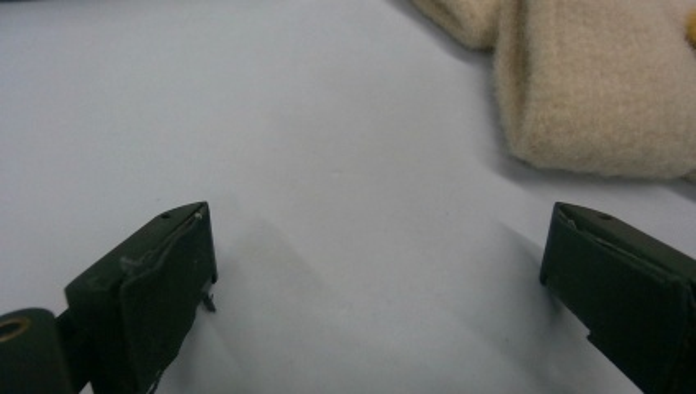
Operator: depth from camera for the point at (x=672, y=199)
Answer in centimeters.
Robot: 11.3 cm
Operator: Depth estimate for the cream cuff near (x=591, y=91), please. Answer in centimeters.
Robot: 10.4 cm
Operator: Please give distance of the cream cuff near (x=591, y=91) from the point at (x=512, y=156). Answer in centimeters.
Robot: 2.8 cm
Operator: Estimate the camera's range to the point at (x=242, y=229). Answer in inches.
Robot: 4.2 in
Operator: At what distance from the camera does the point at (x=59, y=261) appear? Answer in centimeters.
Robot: 10.3 cm
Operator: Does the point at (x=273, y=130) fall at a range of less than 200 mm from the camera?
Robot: yep
